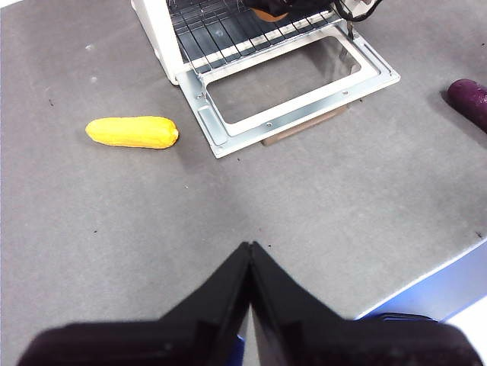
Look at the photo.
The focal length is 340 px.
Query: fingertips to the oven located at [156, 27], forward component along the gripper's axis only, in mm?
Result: 371 millimetres.
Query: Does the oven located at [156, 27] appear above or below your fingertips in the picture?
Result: Above.
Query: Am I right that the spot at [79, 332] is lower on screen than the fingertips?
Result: Yes.
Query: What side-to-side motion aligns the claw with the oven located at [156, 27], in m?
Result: Left by 0.117 metres.
